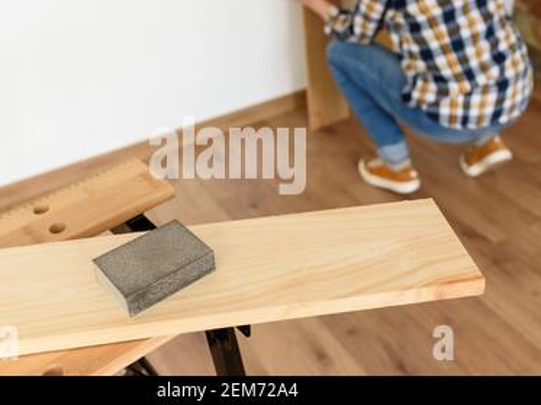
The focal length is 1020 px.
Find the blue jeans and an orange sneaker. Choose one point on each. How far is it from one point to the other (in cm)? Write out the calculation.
Blue jeans: at (385, 103), depth ≈ 307.2 cm
Orange sneaker: at (389, 176), depth ≈ 321.5 cm
Difference in the image plane ≈ 22.1 cm
Depth difference = 321.5 - 307.2 = 14.3 cm
Distance = √(difference in the image plane² + depth difference²) = √(22.1² + 14.3²) = 26.3 cm
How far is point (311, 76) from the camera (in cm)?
353.9
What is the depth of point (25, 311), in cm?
180.1
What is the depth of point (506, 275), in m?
2.836
